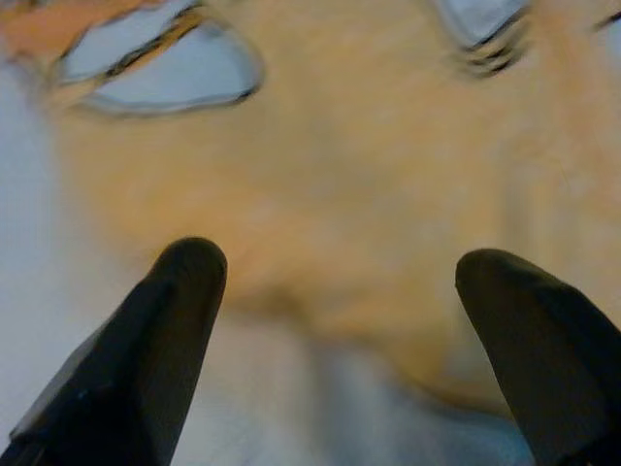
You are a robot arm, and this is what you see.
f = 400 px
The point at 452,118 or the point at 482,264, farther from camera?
point at 452,118

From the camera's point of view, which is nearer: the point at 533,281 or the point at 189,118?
point at 533,281

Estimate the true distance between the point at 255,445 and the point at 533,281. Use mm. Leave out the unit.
142

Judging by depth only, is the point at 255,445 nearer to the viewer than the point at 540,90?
yes

